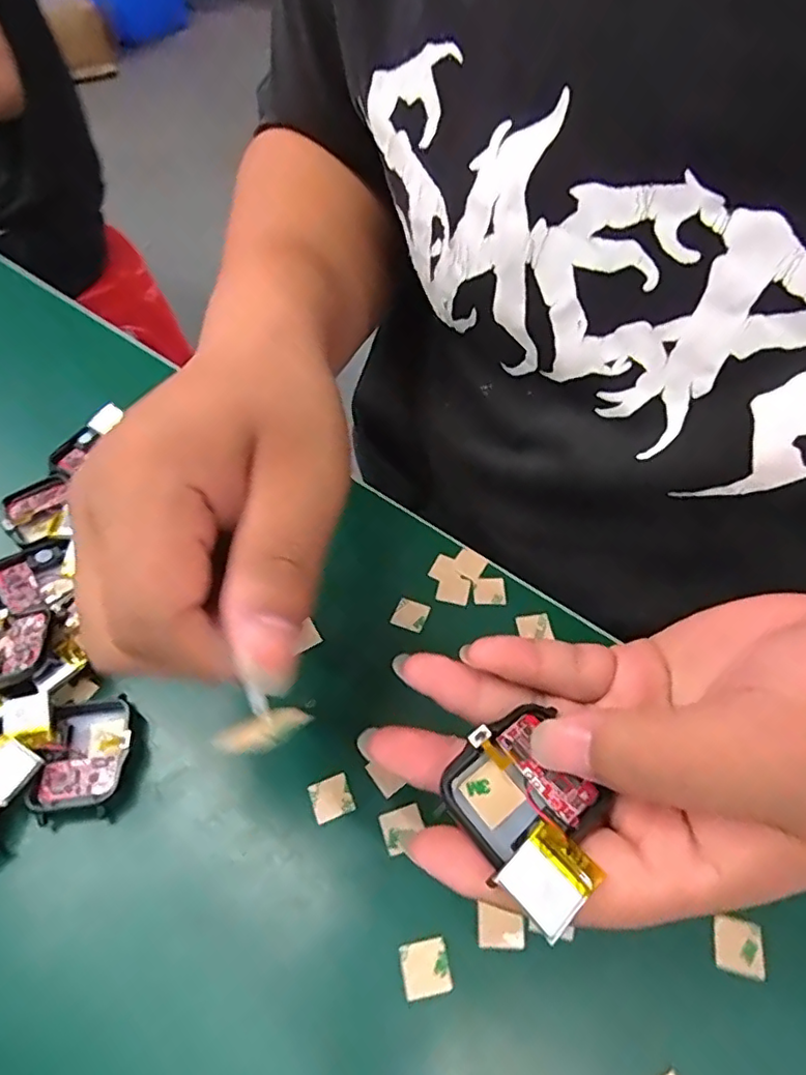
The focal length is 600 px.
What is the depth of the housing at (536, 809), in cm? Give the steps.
Edges: (475, 728), (590, 897)
Actual span: about 5.8 cm
Span in the image = sqrt((590 - 475)^2 + (897 - 728)^2) = 204 px
Depth = focal length * actual span / span in the image = 600 * 5.8 / 204 = 17.1 cm
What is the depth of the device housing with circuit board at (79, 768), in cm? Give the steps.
Edges: (89, 702), (46, 824)
Actual span: about 5.3 cm
Span in the image = sqrt((89 - 46)^2 + (824 - 702)^2) = 129 px
Depth = focal length * actual span / span in the image = 600 * 5.3 / 129 = 24.7 cm
